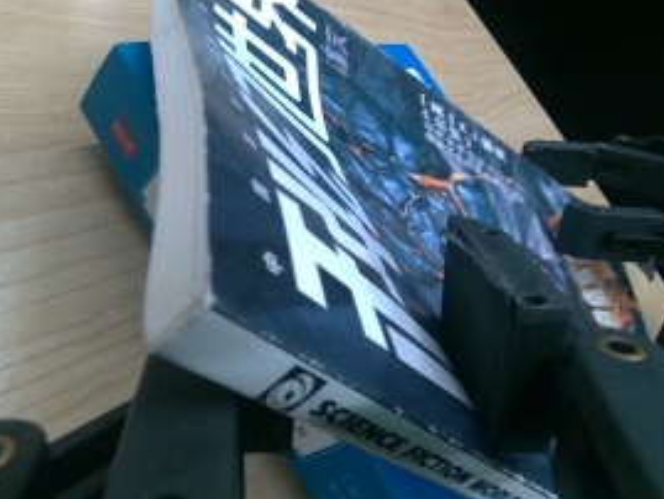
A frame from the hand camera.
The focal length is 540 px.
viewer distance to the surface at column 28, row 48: 17.3 cm.
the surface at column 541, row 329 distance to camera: 7.4 cm.
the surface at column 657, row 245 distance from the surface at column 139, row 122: 21.0 cm.
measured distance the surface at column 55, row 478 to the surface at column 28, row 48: 16.2 cm.
